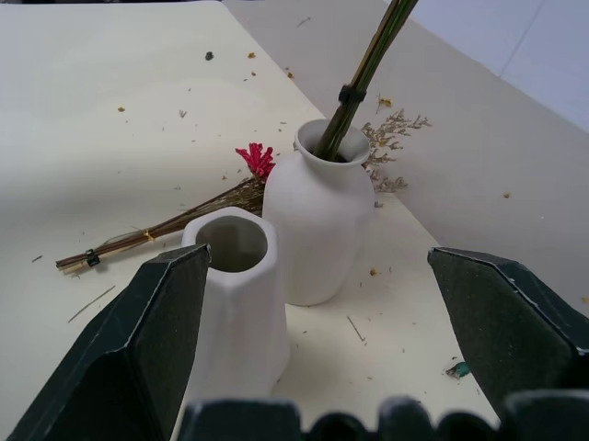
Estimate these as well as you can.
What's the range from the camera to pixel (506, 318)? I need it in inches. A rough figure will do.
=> 3in
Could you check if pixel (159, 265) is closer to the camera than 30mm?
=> no
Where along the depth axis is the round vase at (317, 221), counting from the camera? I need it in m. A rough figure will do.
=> 0.22m
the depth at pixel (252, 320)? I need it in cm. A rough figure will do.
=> 16cm
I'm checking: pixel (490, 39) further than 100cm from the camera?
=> no
